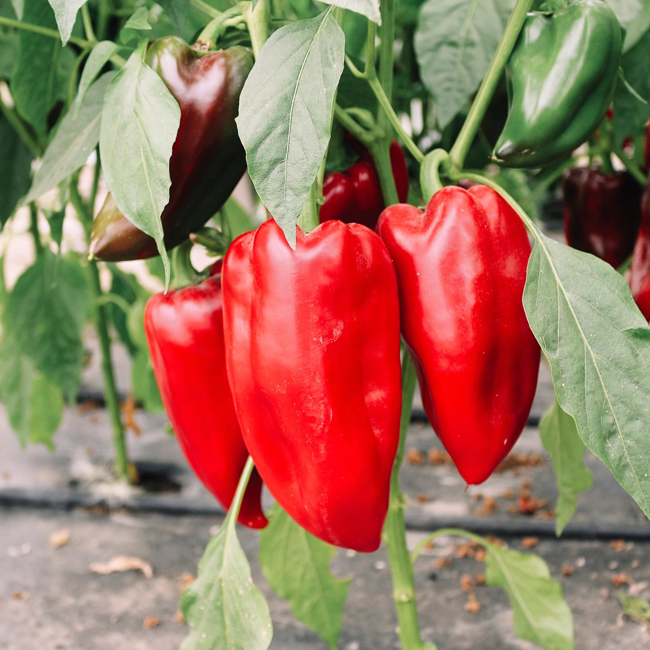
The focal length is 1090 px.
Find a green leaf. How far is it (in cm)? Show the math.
Pixel: (291, 112)
Edges: (289, 243), (307, 21)
Size in pixels = sqrt((307 - 289)^2 + (243 - 21)^2) = 223 px
Real size ≈ 9.6 cm
Depth = focal length * real size / size in pixels = 1090 * 9.6 / 223 = 46.9 cm
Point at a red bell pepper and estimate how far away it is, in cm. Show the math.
Pixel: (316, 373)
Edges: (298, 227), (345, 547)
Size in pixels = sqrt((345 - 298)^2 + (547 - 227)^2) = 323 px
Real size ≈ 15.2 cm
Depth = focal length * real size / size in pixels = 1090 * 15.2 / 323 = 51.3 cm
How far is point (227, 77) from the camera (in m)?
0.53
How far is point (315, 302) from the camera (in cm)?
49.7
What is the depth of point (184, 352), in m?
0.57
